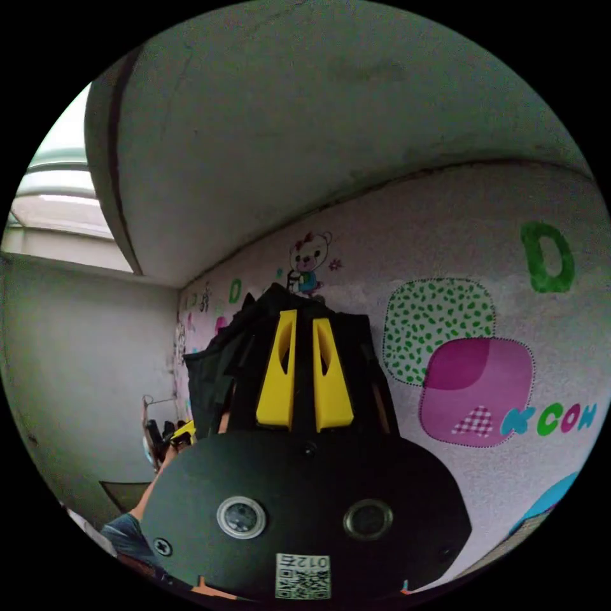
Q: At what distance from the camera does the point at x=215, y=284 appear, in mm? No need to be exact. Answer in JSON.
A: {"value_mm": 707}
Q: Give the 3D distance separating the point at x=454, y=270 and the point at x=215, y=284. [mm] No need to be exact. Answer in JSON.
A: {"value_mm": 787}
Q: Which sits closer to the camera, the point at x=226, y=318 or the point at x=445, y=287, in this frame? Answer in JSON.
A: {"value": "point at x=445, y=287"}
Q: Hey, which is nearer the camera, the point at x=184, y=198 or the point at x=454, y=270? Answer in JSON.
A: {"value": "point at x=454, y=270"}
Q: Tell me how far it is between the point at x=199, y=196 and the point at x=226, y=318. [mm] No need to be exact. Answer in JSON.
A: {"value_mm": 392}
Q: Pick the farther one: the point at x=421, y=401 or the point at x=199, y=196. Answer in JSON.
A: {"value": "point at x=199, y=196"}
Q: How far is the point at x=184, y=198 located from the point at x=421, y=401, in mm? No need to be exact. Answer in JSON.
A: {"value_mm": 519}
